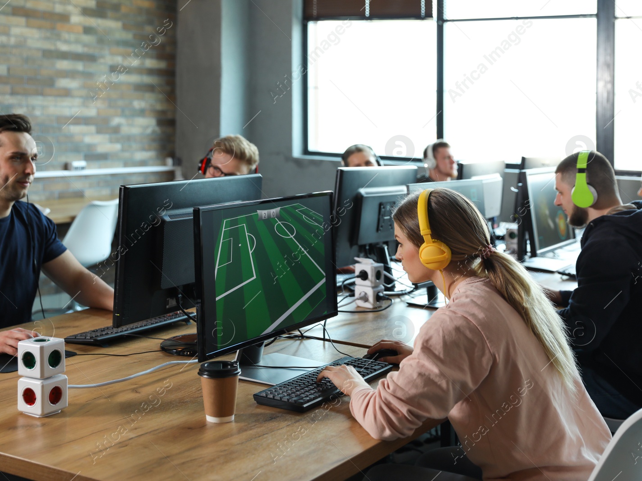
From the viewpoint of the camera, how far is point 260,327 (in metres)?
1.63

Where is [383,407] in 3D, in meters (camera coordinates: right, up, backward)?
(0.12, -0.32, -1.33)

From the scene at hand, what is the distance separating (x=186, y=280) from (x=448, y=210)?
2.56 ft

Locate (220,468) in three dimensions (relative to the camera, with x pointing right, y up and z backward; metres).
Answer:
(-0.17, -0.39, -1.18)

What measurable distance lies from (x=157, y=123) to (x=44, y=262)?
344 centimetres

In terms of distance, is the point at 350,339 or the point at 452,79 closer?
the point at 350,339

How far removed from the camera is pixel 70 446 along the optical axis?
1262mm

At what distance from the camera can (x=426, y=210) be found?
4.78ft

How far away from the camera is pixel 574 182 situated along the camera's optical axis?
99.4 inches

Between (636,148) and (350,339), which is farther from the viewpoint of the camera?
(636,148)

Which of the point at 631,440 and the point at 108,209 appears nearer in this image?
the point at 631,440

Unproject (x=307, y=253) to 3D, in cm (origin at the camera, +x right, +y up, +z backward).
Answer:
(-4, -3, -178)

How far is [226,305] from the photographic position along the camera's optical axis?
154cm

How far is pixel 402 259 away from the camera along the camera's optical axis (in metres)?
1.57

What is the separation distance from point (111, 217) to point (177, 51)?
7.65 feet

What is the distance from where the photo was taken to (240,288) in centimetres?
157

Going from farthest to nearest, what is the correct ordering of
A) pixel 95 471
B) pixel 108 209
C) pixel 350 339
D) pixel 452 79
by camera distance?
pixel 452 79
pixel 108 209
pixel 350 339
pixel 95 471

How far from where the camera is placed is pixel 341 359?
1.77 metres

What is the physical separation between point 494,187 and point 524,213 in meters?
0.28

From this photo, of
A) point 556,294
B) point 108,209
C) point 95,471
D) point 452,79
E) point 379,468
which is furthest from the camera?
point 452,79

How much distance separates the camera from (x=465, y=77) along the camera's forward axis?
16.7 ft

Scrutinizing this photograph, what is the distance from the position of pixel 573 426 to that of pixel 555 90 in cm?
377

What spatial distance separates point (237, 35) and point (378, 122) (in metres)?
1.37
